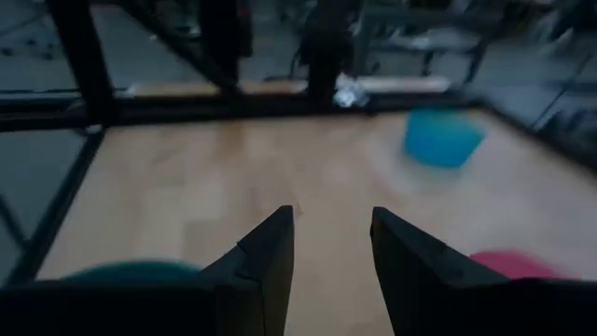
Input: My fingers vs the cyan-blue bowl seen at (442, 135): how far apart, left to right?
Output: Right: 20.2 centimetres.
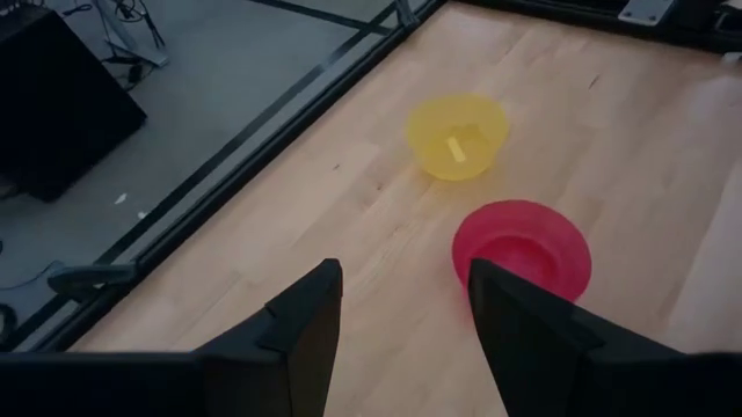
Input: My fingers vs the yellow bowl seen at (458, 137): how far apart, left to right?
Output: Right: 9.9 centimetres.
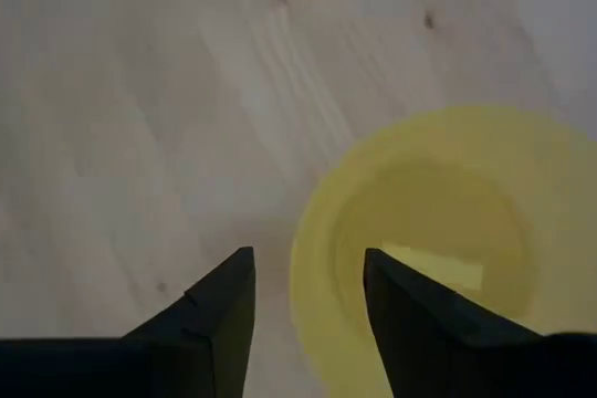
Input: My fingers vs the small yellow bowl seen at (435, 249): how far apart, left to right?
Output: Right: 6.3 centimetres.
